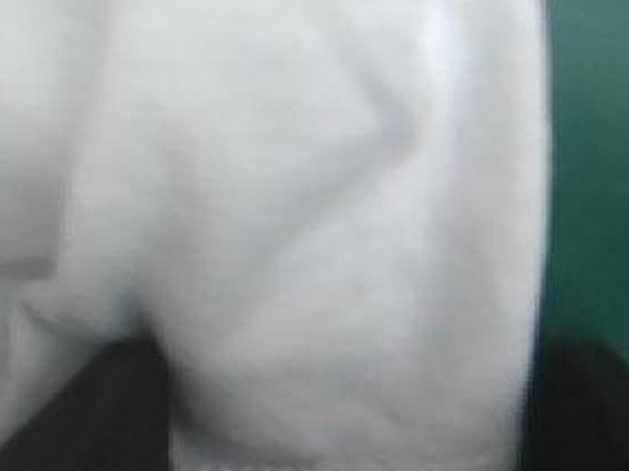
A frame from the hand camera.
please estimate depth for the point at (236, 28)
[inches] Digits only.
3.9
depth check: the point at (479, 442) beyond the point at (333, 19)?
yes
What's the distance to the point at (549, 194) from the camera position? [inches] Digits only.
4.3
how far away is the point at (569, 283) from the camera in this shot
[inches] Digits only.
4.5
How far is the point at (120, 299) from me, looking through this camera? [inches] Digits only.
4.6
